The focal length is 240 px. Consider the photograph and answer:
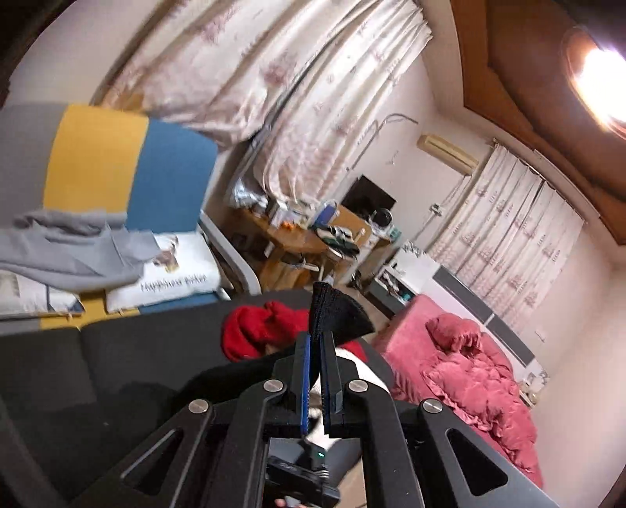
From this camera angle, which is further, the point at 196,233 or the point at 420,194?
the point at 420,194

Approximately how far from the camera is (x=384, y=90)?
1295 mm

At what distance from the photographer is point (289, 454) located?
0.299 m

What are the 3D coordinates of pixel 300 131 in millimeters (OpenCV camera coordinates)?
(-68, -802, 1193)

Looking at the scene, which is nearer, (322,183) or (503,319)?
(322,183)

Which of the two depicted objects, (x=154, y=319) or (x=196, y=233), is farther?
(x=196, y=233)

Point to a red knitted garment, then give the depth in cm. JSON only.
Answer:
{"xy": [258, 324], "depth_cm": 60.1}

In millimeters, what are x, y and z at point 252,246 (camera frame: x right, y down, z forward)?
(-397, -177, 1557)

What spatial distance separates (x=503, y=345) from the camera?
225.8cm

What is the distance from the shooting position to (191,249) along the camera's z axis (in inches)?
34.35

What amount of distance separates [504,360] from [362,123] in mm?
2213

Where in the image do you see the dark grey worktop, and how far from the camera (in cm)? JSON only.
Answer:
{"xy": [117, 352], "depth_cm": 34.8}

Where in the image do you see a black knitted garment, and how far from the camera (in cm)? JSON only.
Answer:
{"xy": [337, 313], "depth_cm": 14.0}

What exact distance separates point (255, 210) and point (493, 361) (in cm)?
204.4

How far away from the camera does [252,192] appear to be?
1.319 m

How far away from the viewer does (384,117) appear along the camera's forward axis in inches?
67.22

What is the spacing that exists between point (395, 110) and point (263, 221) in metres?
1.652

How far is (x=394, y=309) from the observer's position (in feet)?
8.629

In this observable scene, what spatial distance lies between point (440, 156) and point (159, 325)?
3.341m

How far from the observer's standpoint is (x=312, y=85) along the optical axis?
96.4cm
